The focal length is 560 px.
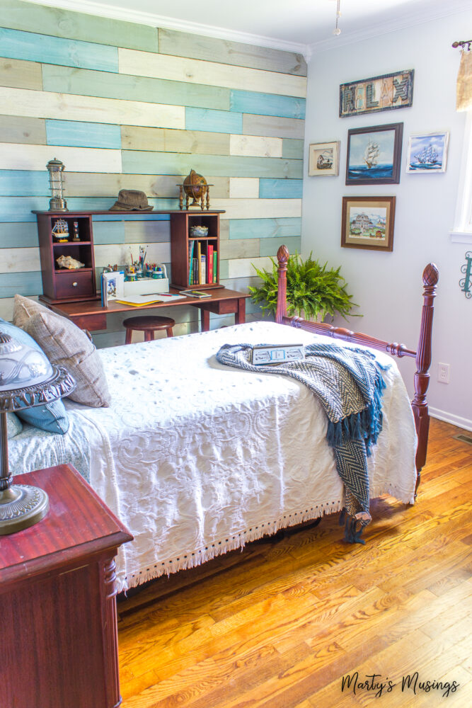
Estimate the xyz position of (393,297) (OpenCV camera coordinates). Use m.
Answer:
(1.11, -0.40, 3.96)

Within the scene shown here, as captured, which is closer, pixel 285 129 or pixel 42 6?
pixel 42 6

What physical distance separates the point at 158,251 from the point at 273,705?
9.78 ft

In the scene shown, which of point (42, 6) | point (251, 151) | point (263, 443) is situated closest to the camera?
point (263, 443)

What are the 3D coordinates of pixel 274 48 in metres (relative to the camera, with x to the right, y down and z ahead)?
(0.29, -2.24, 4.13)

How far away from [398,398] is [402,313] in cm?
164

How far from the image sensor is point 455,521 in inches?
98.3

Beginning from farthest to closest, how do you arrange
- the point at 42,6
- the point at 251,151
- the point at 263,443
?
the point at 251,151 → the point at 42,6 → the point at 263,443

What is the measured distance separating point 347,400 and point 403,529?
2.30ft

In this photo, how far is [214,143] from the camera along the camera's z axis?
4004 millimetres

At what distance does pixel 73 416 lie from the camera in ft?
6.00

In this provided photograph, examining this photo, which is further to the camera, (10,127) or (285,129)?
(285,129)

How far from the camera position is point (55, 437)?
169 centimetres

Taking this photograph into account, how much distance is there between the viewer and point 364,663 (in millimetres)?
1738

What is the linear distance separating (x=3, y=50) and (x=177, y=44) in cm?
113

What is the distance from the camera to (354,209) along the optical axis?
412 cm

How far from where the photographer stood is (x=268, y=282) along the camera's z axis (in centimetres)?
424

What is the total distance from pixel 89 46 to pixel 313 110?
1.77 metres

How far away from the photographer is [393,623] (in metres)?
1.90

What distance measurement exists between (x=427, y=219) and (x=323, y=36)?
1.57 m

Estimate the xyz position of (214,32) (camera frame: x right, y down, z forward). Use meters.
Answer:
(-0.14, -2.17, 3.81)

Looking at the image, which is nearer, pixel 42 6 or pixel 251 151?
pixel 42 6

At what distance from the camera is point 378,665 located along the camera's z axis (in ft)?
5.67
